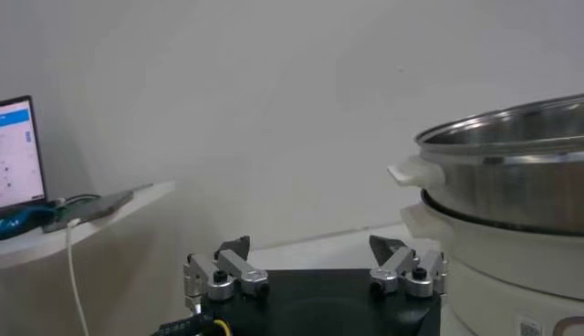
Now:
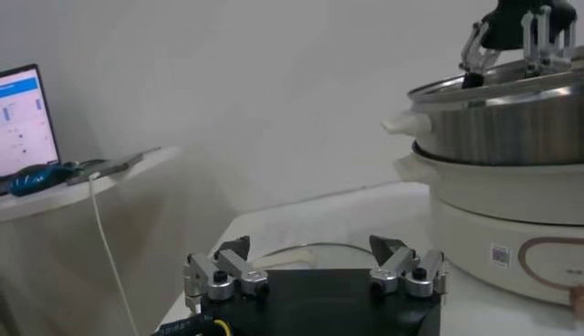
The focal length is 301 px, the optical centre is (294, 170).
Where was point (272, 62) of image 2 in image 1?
[272, 97]
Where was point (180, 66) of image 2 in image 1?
[177, 99]
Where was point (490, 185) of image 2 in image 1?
[515, 251]
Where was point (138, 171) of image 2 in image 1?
[125, 213]
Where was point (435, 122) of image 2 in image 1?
[449, 175]
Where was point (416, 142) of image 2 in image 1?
[426, 192]
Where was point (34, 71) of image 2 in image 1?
[27, 103]
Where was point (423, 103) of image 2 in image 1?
[435, 153]
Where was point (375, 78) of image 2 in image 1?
[378, 114]
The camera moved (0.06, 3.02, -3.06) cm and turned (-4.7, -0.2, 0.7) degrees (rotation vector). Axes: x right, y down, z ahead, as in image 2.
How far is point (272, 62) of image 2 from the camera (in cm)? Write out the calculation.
Match in image 1: (272, 97)
Lens distortion: small
With the camera's turn undone = (272, 97) rotated by (4.7, 0.2, -0.7) degrees = (271, 71)
Disparity in y = 71 - 62 = 9 px, too small to triangulate
Depth ≈ 66.7 cm
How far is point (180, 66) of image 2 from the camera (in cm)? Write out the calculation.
Match in image 1: (177, 99)
Lens distortion: small
With the camera's turn undone = (177, 99) rotated by (4.7, 0.2, -0.7) degrees = (175, 74)
Disparity in y = 74 - 66 = 8 px, too small to triangulate
Depth ≈ 69.2 cm
